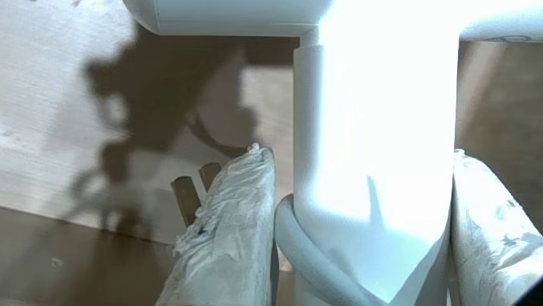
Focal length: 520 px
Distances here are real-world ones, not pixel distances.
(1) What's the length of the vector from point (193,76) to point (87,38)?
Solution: 7.8 cm
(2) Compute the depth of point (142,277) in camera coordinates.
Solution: 37.3 cm
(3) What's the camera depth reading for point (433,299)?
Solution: 10.5 cm
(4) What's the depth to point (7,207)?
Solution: 39.4 cm
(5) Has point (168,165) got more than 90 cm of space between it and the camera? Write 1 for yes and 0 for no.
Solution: 0
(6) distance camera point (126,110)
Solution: 39.9 cm
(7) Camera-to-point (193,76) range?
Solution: 40.5 cm
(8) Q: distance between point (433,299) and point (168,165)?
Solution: 33.3 cm
